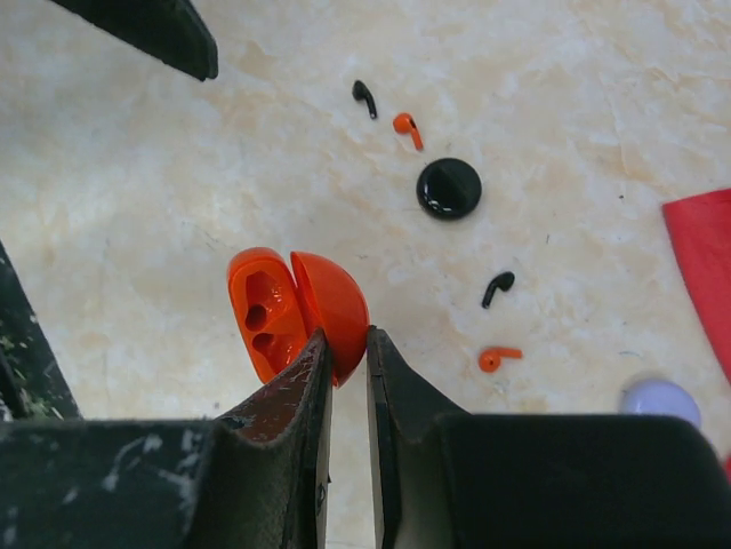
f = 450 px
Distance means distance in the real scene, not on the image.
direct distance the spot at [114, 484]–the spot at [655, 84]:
466 mm
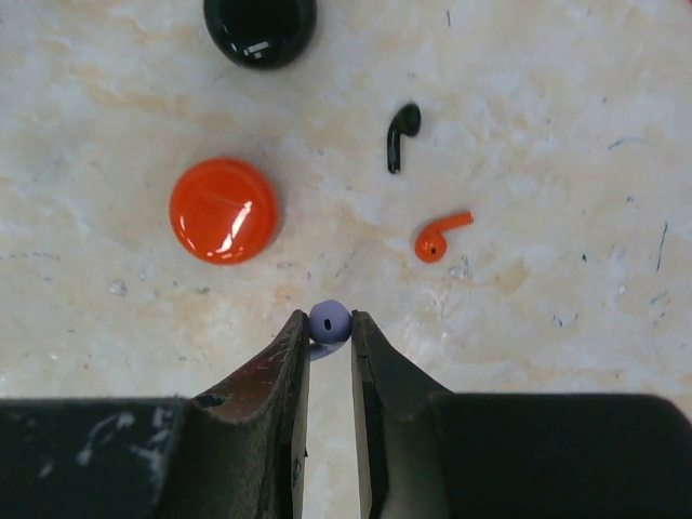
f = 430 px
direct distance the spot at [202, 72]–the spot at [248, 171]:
55 mm
